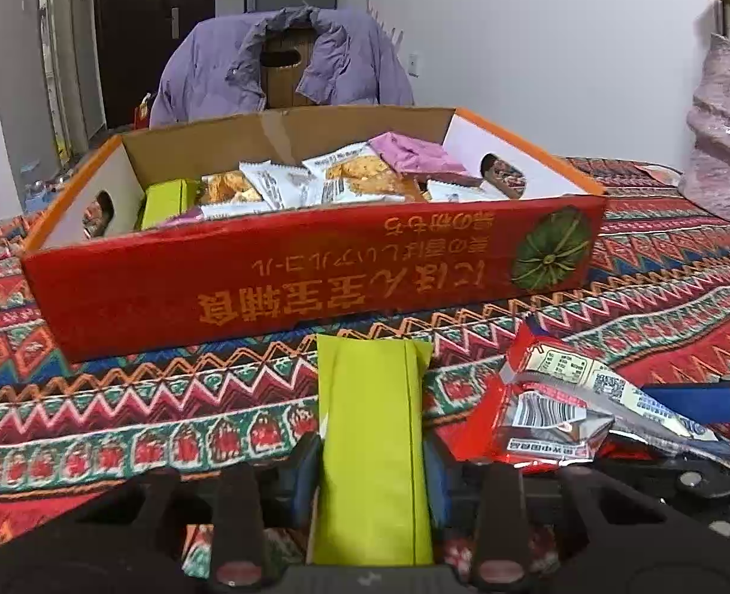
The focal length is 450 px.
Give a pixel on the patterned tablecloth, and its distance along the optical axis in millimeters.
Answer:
(77, 401), 186 millimeters

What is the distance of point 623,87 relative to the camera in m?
0.716

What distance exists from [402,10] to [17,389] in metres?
1.887

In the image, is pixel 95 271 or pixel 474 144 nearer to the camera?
pixel 95 271

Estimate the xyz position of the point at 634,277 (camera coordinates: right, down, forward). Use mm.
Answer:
(204, -18, 296)

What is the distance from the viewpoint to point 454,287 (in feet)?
0.805

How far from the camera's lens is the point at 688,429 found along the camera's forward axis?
140 millimetres

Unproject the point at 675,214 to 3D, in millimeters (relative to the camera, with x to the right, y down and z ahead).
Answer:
(360, -104, 426)

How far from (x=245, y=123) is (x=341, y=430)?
1.053 feet

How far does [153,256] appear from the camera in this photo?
0.185 metres

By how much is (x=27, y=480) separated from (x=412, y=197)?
0.288 metres

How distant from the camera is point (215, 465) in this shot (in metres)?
0.166

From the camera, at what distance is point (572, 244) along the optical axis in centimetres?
25.0

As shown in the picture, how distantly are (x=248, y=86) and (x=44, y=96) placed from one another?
257.7 centimetres

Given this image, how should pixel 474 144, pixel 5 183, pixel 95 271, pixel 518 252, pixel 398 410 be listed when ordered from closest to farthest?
pixel 398 410
pixel 95 271
pixel 518 252
pixel 474 144
pixel 5 183

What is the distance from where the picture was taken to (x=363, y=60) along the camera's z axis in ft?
3.037

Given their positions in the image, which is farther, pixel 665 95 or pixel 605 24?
pixel 605 24

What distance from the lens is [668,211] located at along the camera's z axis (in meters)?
0.433

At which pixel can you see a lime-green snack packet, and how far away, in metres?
[370, 443], 0.140 metres
